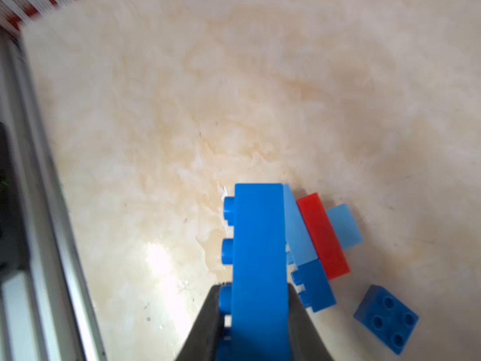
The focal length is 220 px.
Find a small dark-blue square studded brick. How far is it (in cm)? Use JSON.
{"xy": [383, 313], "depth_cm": 17.2}
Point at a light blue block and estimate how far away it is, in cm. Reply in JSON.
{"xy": [341, 218], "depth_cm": 18.8}
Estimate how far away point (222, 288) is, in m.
0.08
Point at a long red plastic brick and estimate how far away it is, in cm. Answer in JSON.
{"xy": [332, 258], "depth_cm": 17.8}
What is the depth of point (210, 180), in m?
0.24
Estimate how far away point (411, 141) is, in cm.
23.8
